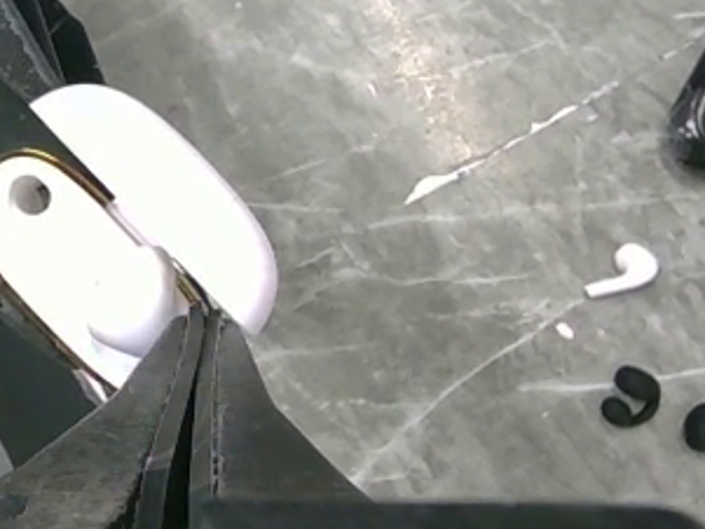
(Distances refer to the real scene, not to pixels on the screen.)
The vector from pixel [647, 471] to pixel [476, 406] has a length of 3.0 in.
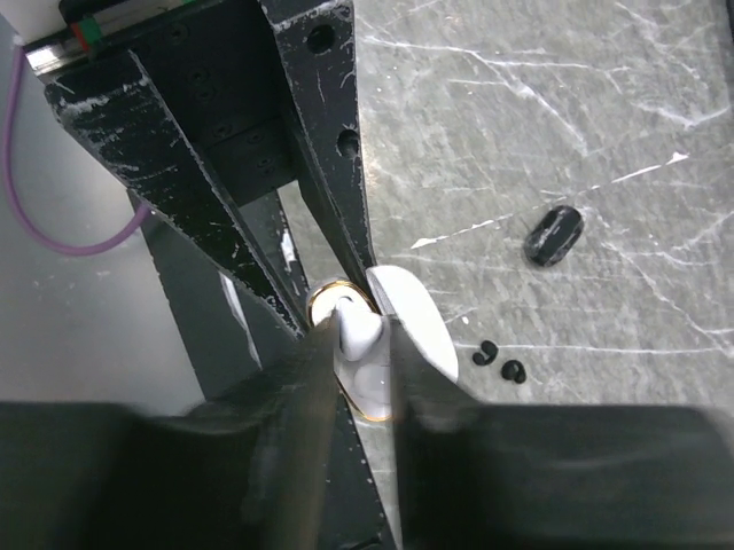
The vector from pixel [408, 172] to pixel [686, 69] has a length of 13.1 in.
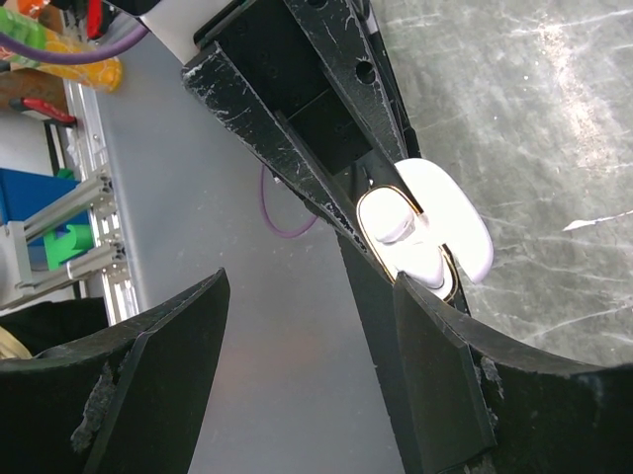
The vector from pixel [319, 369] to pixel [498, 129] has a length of 13.2 in.
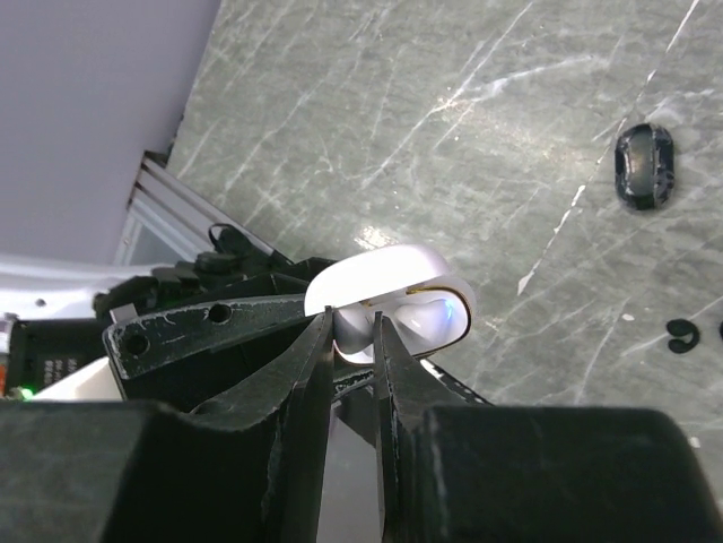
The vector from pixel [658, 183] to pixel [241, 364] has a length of 12.8 in.
